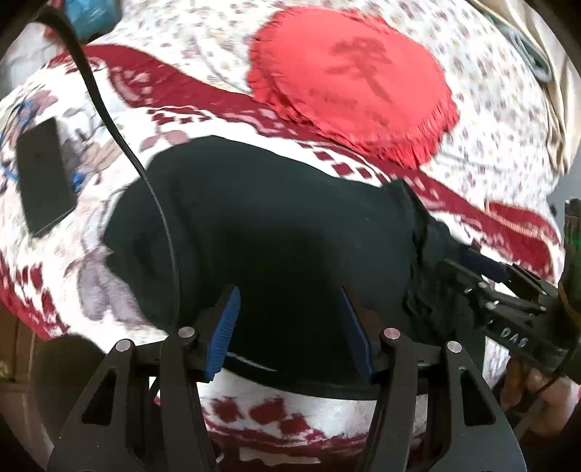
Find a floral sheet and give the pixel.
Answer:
(489, 109)

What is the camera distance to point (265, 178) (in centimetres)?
17.6

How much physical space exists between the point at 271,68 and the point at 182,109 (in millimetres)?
157

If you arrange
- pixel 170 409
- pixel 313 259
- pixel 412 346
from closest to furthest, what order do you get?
pixel 170 409 → pixel 412 346 → pixel 313 259

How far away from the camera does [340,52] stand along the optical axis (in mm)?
260

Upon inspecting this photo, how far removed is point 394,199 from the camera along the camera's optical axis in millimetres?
228

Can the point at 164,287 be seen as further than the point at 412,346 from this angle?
Yes

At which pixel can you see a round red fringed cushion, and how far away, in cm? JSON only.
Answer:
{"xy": [349, 84], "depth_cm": 27.6}

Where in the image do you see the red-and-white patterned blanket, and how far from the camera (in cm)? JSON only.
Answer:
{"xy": [109, 174], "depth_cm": 18.1}

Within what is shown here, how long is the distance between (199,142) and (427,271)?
0.246m

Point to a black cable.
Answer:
(109, 120)

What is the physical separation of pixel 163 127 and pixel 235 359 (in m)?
0.295

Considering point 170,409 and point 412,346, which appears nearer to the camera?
point 170,409

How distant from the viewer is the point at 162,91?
0.282 meters

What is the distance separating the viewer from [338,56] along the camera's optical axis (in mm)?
262

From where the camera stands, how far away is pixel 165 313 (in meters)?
0.123

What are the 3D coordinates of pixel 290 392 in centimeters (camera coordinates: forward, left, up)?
(13.2, -0.2, -11.0)

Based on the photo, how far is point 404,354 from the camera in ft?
0.202

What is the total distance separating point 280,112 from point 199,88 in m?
0.171

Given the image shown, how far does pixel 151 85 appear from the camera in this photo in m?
0.268

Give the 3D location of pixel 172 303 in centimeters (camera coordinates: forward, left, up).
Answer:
(12.5, 7.4, -4.2)
